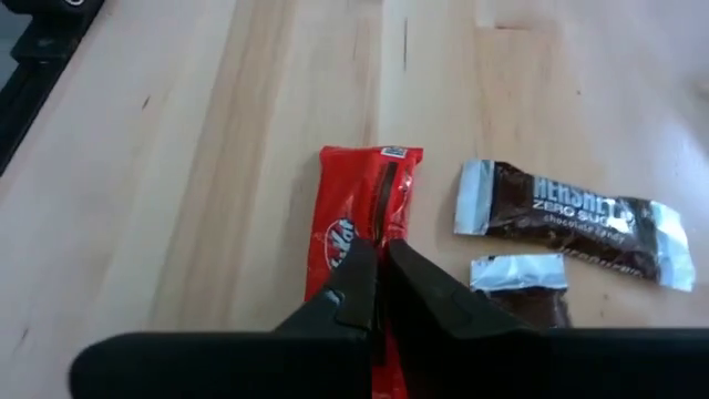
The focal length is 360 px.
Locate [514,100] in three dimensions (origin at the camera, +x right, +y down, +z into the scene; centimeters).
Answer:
(7.0, -4.2, 15.5)

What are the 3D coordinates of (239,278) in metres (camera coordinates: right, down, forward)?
(-0.037, 0.027, 0.119)

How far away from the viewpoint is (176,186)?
0.437ft

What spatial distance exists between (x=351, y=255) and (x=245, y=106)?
0.090m

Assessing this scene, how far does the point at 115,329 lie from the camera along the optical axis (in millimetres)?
111

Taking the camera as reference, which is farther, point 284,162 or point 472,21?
point 472,21

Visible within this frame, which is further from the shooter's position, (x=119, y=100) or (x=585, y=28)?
(x=585, y=28)

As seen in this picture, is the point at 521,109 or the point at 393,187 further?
the point at 521,109

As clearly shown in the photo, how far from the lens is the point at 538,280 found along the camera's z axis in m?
0.115

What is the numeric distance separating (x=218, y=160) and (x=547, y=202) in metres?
0.120

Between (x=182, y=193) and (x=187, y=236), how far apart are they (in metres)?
0.018

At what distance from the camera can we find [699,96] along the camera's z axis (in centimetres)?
15.8

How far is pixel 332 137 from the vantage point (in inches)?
5.68

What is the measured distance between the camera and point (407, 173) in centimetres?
12.3

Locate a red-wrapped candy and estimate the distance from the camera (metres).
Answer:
(363, 205), 0.117 metres

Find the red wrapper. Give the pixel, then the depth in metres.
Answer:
(381, 226), 0.114 metres

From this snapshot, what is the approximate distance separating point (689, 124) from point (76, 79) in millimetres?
263

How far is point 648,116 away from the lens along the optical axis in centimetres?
15.2

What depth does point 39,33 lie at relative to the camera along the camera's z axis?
16.2 centimetres
